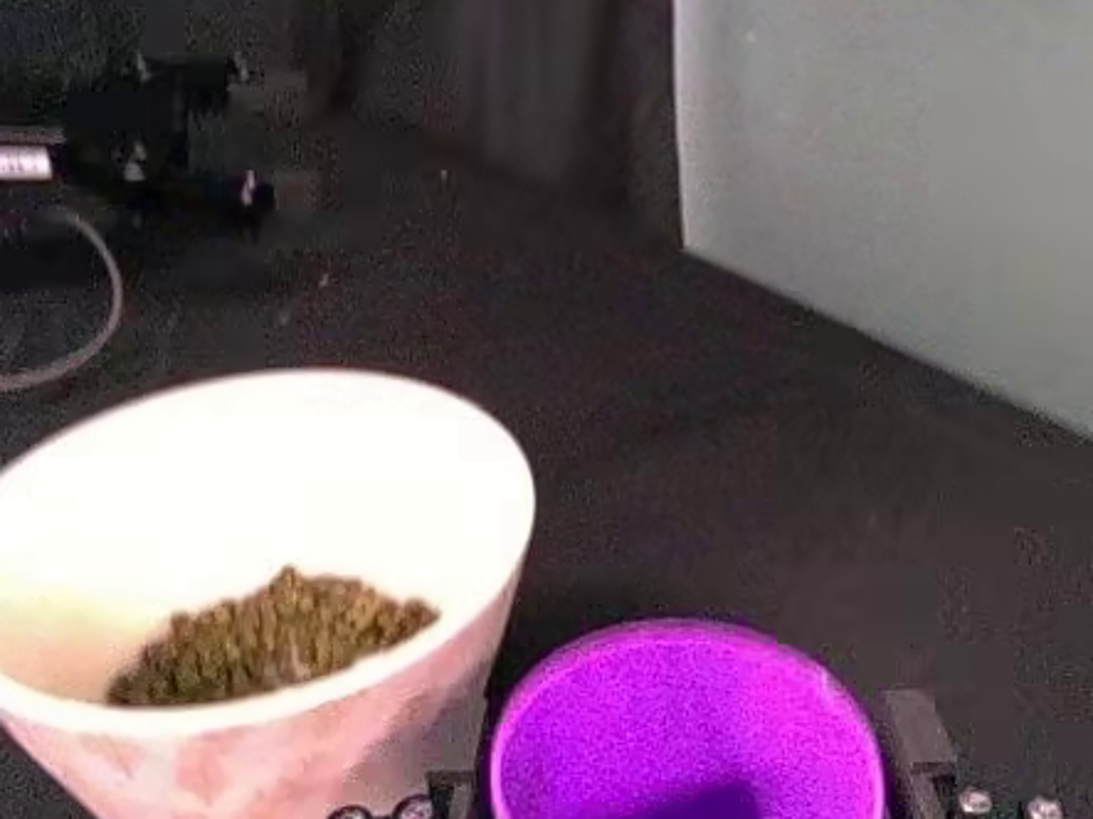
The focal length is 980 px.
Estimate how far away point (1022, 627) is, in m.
0.32
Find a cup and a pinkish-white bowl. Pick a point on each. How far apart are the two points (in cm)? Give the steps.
Cup: at (687, 773), depth ≈ 16.3 cm
Pinkish-white bowl: at (166, 504), depth ≈ 27.3 cm
Gap in the image plane ≈ 14.2 cm
Depth gap = 27.3 - 16.3 = 11.0 cm
Distance = √(gap in the image plane² + depth gap²) = √(14.2² + 11.0²) = 18.0 cm
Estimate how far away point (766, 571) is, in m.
0.35
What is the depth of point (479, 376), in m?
0.47
